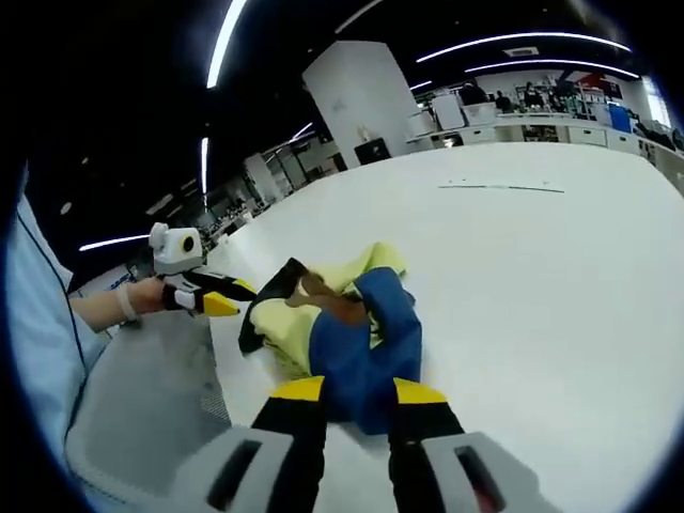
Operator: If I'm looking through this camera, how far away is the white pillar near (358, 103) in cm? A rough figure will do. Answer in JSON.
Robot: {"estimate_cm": 232}
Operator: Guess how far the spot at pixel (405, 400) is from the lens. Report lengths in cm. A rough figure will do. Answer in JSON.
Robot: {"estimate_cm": 9}
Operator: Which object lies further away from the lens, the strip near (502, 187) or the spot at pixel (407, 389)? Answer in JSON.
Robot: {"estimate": "strip near (502, 187)"}
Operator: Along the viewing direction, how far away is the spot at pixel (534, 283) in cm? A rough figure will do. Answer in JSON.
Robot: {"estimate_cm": 16}
